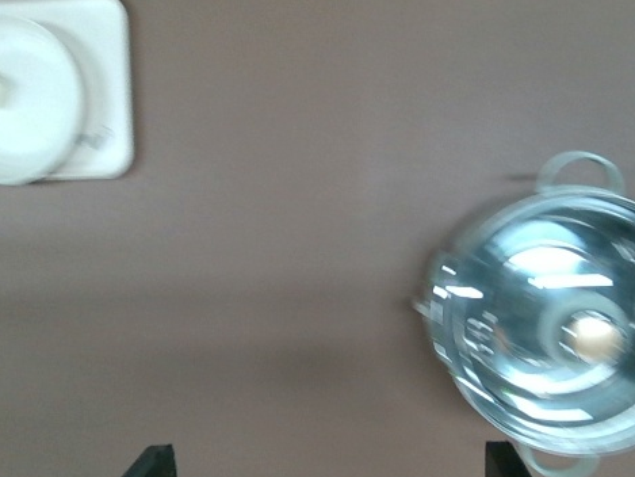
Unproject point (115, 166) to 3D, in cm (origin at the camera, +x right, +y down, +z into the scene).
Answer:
(-24.3, -8.7, 66.4)

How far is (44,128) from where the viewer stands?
680mm

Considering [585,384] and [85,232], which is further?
[85,232]

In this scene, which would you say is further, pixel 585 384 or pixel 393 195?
pixel 393 195

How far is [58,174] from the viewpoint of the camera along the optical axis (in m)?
0.680

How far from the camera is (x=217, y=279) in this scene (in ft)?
2.139

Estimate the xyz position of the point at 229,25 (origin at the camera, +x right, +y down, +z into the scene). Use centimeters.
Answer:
(-10.2, -24.9, 63.4)

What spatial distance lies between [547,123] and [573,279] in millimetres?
176

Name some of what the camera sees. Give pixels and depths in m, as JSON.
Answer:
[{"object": "plate", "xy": [25, 123], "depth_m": 0.685}]

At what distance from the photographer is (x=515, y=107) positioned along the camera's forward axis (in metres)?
0.575

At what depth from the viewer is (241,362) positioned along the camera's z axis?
2.137 feet

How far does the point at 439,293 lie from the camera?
19.82 inches

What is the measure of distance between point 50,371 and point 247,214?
33.4 cm

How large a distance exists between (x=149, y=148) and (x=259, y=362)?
11.51 inches

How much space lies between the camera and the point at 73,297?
2.263 feet

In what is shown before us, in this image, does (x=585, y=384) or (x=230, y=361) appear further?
(x=230, y=361)

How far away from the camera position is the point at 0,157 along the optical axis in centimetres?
69.3

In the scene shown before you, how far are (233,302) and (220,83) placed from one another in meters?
0.262
